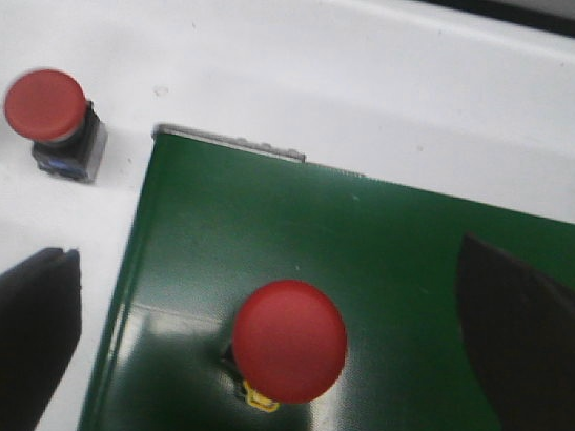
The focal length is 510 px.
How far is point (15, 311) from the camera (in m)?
0.076
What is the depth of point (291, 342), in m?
0.166
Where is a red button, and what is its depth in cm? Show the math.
Position in the image: (290, 337)
Edges: (232, 341), (346, 341)
Size in the image = 346 - 232 = 114 px
Real size ~ 3.7 cm
Depth = focal length * real size / size in the image = 510 * 3.7 / 114 = 16.6 cm
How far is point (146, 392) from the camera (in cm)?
22.4
